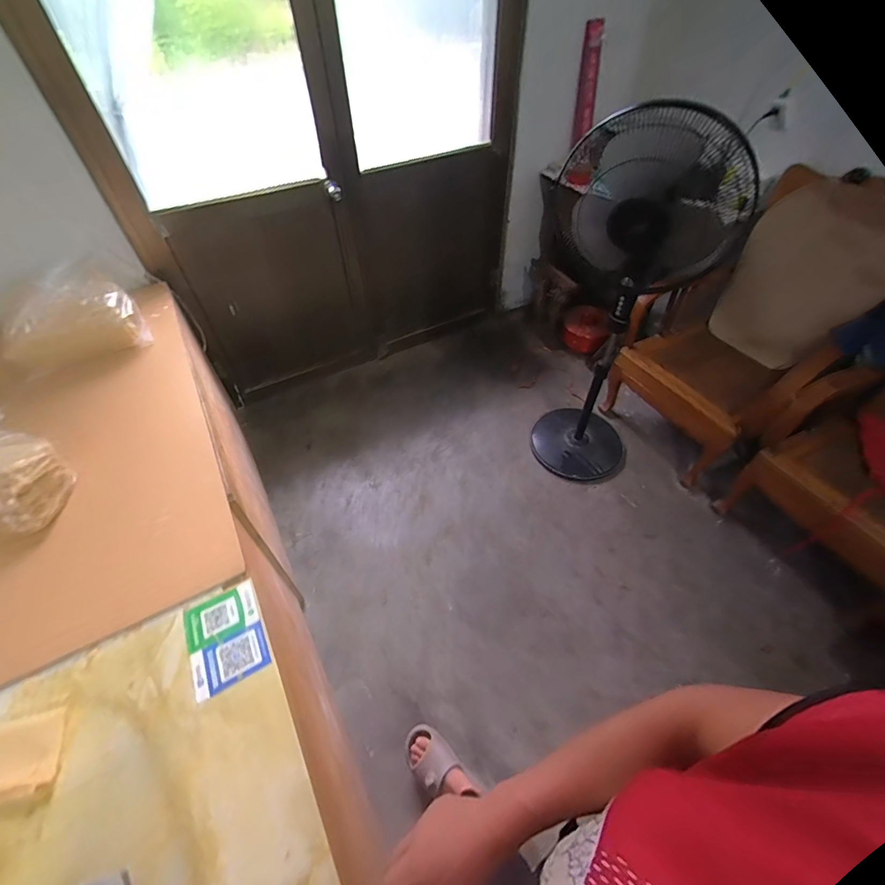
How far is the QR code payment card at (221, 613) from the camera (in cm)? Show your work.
Edge pixels: (184, 635), (255, 600)
Physical size ≈ 14.1 cm
Size in pixels = √((255 - 184)² + (635 - 600)²) = 79 px
Focal length ≈ 420 px
Distance = focal length · physical size / size in pixels = 420 · 14.1 / 79 = 75.0 cm
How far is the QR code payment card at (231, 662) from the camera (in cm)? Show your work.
Edge pixels: (193, 681), (268, 644)
Physical size ≈ 14.1 cm
Size in pixels = √((268 - 193)² + (681 - 644)²) = 84 px
Distance = focal length · physical size / size in pixels = 420 · 14.1 / 84 = 70.5 cm
